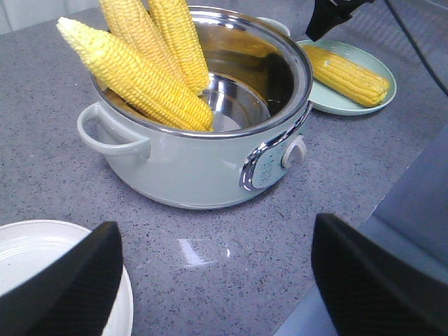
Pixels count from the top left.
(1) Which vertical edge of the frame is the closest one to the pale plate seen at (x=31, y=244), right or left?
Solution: Left
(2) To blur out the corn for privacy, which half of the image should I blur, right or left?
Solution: Left
